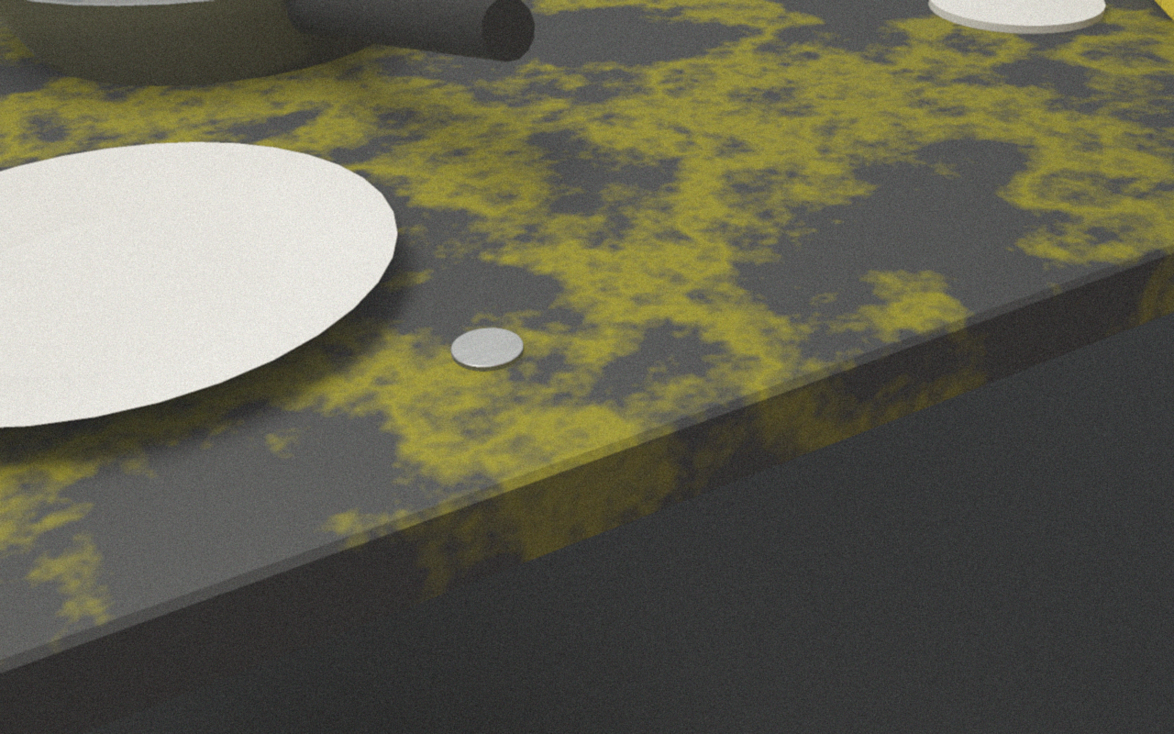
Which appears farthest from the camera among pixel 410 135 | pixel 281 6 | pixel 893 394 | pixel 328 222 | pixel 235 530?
pixel 281 6

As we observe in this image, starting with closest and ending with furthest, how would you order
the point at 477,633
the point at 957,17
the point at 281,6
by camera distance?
the point at 281,6 < the point at 957,17 < the point at 477,633

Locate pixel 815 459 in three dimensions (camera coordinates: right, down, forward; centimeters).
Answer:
(33.0, 13.3, 178.3)

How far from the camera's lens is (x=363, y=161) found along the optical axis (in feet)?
1.64

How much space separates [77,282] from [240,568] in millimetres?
163

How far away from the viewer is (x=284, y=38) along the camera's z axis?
0.57m

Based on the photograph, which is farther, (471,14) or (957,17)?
(957,17)

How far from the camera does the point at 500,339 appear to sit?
377mm

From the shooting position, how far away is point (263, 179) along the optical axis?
459 mm

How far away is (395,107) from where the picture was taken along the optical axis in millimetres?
548

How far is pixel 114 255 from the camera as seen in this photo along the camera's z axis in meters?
0.43

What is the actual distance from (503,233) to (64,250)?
0.15m

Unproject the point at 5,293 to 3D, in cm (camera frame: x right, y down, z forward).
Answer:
(-19.1, -2.4, 40.7)

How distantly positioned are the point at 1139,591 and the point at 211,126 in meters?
1.37

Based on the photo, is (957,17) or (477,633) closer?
(957,17)

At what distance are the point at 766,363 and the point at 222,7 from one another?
1.045 feet

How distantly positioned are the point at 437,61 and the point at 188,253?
0.21 m

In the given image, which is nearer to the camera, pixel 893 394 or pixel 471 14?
pixel 893 394

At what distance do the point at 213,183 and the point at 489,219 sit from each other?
10.5cm

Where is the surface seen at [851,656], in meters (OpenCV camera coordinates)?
(0.313, 0.342, 1.462)

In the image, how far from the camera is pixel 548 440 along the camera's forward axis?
33.6 cm

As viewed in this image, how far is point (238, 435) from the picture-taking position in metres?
0.34

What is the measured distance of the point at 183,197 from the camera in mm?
458
